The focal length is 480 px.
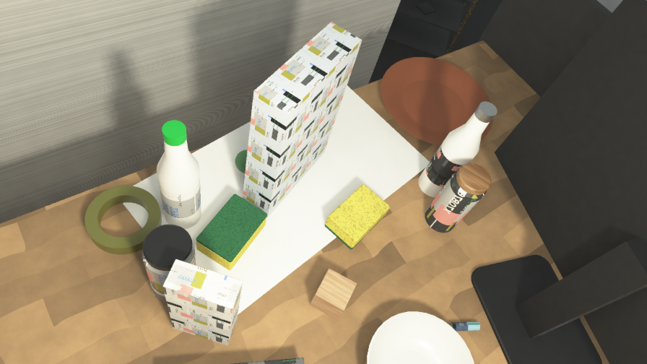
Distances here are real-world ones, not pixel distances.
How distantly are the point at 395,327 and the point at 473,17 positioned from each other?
93.33 inches

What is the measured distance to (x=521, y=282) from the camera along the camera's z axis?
33.86 inches

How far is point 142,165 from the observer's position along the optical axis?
1.37 metres

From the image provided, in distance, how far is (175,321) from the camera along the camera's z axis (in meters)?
0.68

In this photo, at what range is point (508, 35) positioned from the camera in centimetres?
116.5

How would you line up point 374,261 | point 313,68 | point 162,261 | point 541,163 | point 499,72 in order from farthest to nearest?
point 499,72
point 374,261
point 541,163
point 313,68
point 162,261

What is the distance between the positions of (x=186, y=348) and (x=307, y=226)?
28.0 centimetres

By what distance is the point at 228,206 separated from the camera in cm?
79.1

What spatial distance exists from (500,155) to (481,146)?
0.603ft

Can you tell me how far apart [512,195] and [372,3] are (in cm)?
72.0

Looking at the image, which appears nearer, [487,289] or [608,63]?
[608,63]

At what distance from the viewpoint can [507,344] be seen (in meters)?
0.79

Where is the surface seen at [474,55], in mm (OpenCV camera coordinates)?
(375, -314, 1192)

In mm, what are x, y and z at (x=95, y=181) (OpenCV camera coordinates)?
(-622, -1, 1307)

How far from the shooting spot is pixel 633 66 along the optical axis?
595 mm

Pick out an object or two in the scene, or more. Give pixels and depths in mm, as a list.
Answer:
- box [202,301]: 572 mm
- jar [164,254]: 615 mm
- bottle [179,178]: 675 mm

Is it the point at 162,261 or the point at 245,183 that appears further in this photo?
the point at 245,183

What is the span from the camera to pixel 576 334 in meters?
0.83
